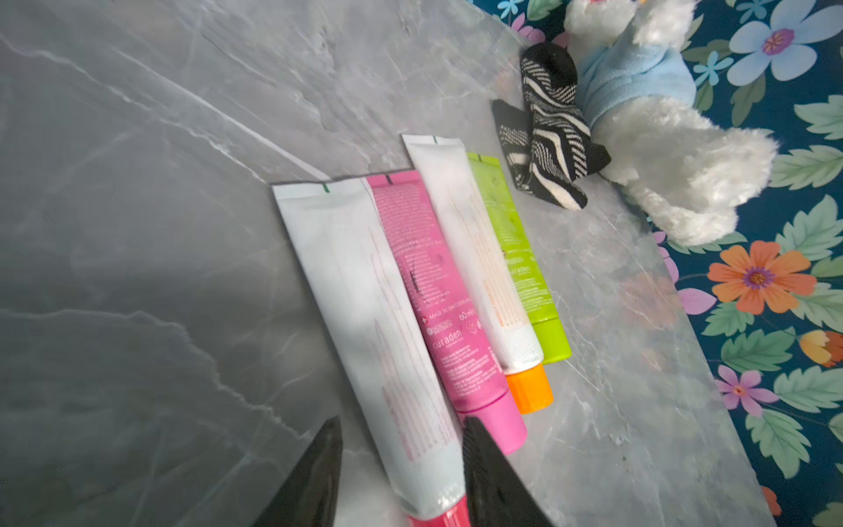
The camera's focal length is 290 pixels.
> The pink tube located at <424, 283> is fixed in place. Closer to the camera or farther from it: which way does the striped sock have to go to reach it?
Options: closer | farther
closer
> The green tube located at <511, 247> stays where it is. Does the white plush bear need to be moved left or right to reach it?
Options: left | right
left
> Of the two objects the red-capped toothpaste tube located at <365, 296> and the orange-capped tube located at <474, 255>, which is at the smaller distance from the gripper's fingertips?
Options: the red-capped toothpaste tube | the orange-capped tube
the red-capped toothpaste tube
